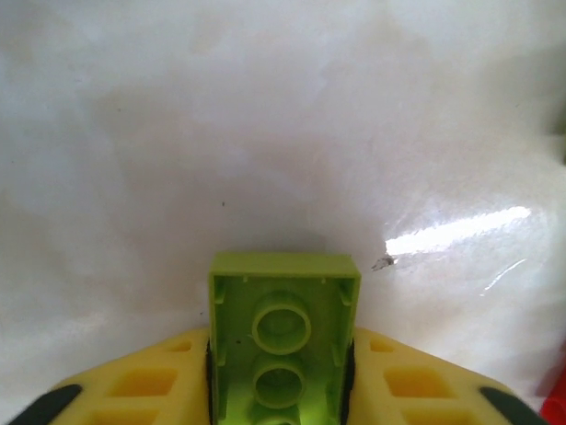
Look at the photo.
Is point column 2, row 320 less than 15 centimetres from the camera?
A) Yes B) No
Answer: A) Yes
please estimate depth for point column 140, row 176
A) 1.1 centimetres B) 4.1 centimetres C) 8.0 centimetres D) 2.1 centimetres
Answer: C) 8.0 centimetres
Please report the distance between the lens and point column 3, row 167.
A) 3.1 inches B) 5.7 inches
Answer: A) 3.1 inches
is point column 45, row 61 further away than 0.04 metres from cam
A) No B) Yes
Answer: B) Yes
